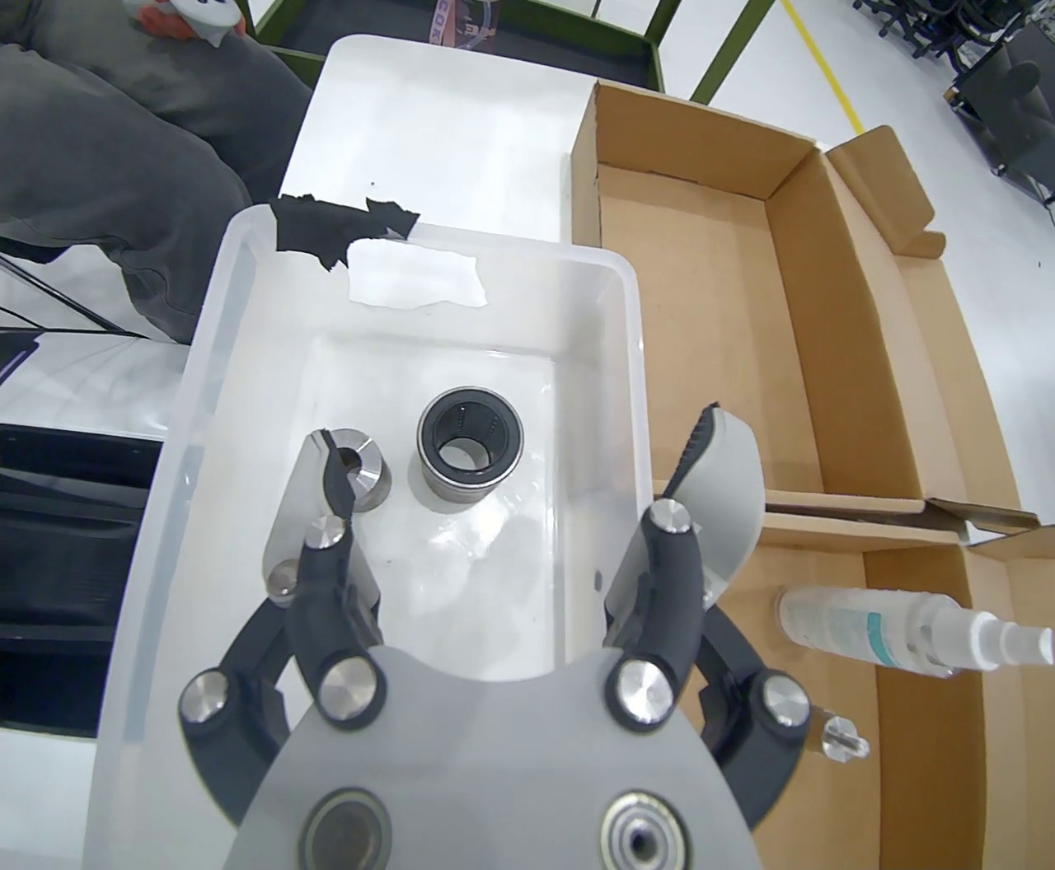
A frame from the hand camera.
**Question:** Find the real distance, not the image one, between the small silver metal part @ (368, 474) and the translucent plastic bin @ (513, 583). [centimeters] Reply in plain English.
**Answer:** Looks like 11.2 cm.

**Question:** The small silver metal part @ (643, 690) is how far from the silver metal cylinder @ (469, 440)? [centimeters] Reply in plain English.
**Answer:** Close to 20.9 cm.

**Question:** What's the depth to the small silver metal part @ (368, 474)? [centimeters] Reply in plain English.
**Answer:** 19.6 cm from the camera.

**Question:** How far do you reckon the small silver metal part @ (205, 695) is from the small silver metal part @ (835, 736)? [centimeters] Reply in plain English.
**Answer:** About 28.7 cm, straight-line.

